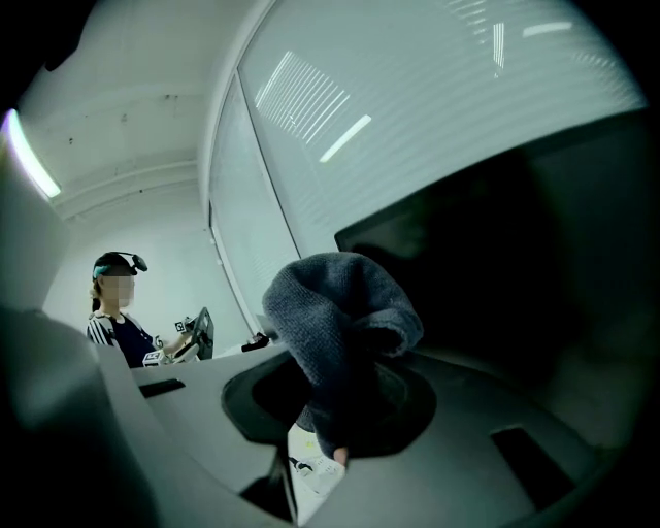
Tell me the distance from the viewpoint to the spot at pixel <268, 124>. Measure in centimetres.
40.6cm

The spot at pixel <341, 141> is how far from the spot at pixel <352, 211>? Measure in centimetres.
14.9cm

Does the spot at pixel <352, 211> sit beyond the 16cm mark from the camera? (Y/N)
Y

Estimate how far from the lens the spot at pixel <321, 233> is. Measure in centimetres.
39.9cm

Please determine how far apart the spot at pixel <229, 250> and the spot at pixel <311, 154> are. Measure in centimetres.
134.0cm

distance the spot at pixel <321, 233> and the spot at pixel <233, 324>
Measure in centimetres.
251.6cm

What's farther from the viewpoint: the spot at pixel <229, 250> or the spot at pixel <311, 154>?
the spot at pixel <229, 250>

